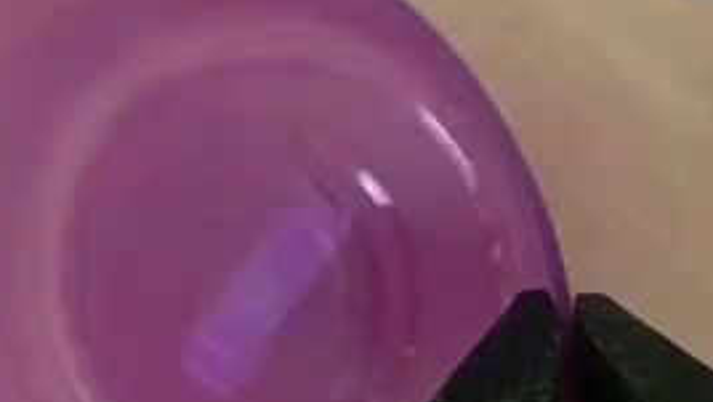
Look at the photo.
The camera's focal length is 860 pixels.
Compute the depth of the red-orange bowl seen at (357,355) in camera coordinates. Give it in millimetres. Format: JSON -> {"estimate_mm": null}
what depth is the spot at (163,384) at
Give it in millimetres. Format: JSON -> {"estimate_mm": 143}
